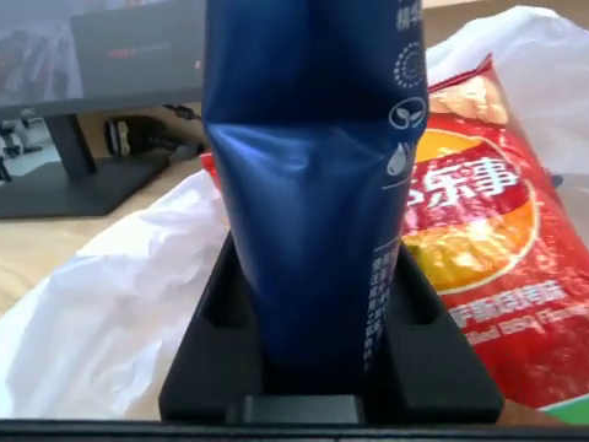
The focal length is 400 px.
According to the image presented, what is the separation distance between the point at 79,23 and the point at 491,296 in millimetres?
497

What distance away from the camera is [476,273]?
0.14 metres

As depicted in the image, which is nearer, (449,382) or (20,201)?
(449,382)

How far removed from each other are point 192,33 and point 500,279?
1.306 ft

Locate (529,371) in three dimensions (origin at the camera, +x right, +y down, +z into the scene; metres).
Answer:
(0.070, 0.045, 0.124)

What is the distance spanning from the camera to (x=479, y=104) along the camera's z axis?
179mm

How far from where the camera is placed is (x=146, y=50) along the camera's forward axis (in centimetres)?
43.5

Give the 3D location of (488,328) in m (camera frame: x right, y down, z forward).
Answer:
(0.060, 0.034, 0.129)

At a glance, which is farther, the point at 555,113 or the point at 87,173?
the point at 87,173

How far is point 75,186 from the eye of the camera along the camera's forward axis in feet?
1.72

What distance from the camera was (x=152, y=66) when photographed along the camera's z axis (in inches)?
17.25

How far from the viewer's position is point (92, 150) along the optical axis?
65.3 cm

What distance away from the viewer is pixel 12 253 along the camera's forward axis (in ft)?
1.30

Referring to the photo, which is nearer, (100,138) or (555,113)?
(555,113)

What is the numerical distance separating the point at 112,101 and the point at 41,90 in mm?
95

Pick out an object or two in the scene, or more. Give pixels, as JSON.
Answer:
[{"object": "red packet", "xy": [502, 257]}, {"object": "blue tube", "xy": [309, 195]}]

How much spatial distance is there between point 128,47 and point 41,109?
141mm

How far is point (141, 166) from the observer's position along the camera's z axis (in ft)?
1.85
